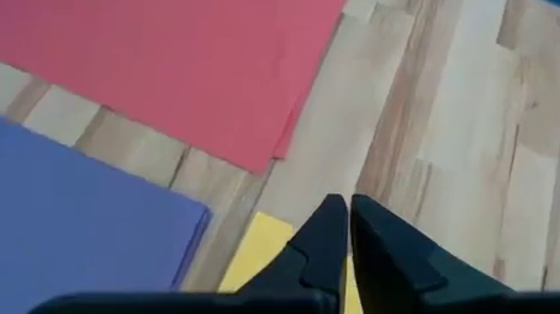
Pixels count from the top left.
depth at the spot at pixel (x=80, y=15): 14.5 in.
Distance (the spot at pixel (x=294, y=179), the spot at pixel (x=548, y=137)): 10.3 in.
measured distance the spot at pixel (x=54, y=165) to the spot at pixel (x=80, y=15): 5.6 in.
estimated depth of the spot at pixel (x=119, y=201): 12.3 in.
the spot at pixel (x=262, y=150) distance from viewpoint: 13.5 in.
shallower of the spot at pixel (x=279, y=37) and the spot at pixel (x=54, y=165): The spot at pixel (x=54, y=165).
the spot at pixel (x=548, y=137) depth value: 14.8 in.
